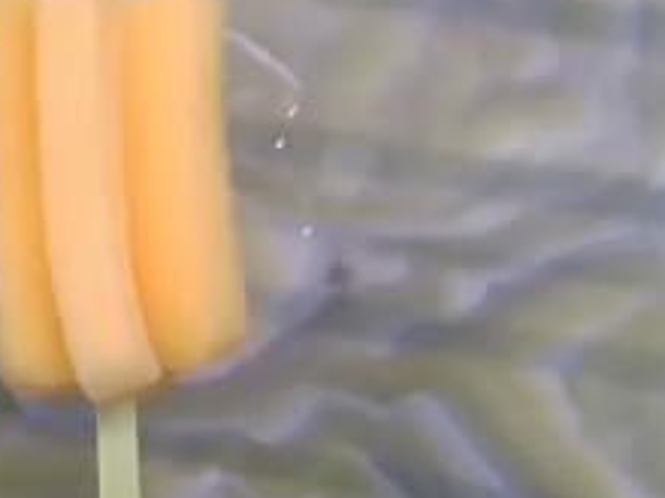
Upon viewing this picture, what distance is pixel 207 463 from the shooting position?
34.1 cm

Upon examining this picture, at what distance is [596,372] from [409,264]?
5.3 cm

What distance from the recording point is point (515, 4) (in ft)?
1.10

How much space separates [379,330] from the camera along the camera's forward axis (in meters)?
0.34

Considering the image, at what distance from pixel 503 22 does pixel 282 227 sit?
2.78 inches

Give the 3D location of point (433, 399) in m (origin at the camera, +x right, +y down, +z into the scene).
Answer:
(0.025, 0.037, 0.342)

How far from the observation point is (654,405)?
0.34 m

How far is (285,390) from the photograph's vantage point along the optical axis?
34.0 centimetres

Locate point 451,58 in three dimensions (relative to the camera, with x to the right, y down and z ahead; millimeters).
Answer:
(28, -45, 335)

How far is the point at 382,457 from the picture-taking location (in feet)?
1.12

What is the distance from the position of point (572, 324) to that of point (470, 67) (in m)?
0.07

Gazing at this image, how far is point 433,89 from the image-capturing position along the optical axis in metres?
0.34

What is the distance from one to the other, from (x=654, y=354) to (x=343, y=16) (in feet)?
0.36

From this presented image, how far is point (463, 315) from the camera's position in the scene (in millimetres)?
340

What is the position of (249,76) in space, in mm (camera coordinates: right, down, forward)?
(-20, -42, 334)

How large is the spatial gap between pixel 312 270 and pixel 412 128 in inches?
1.64

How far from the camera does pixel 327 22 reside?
0.33 meters
